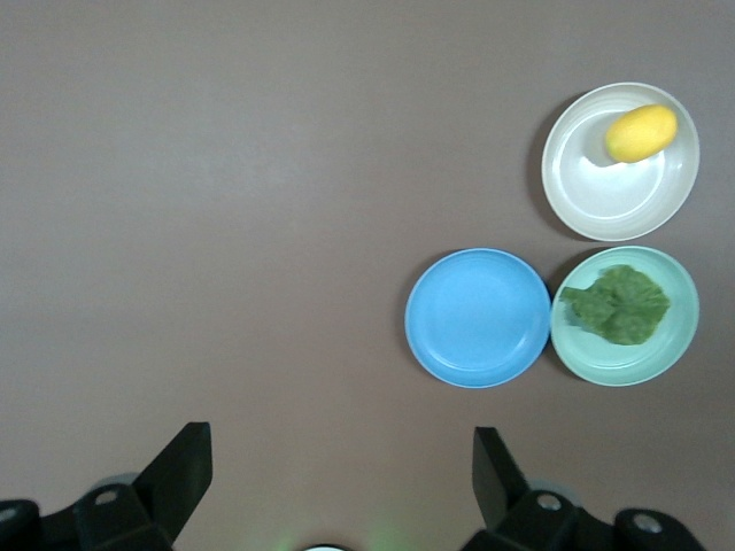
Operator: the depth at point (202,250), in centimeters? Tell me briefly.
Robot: About 62.8 centimeters from the camera.
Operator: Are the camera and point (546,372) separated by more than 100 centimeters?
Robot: No.
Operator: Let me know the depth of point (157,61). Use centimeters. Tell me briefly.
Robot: Around 58.4 centimeters.
